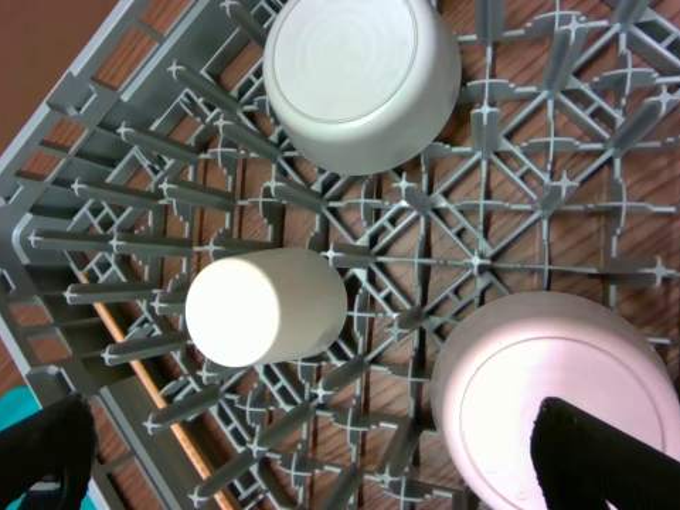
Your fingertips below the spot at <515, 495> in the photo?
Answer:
No
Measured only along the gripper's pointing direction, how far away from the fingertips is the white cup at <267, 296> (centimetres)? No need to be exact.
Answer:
About 13 centimetres
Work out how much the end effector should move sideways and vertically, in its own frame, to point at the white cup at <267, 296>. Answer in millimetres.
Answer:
Left 23 millimetres, down 45 millimetres
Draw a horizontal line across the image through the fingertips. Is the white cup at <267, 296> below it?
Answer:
No
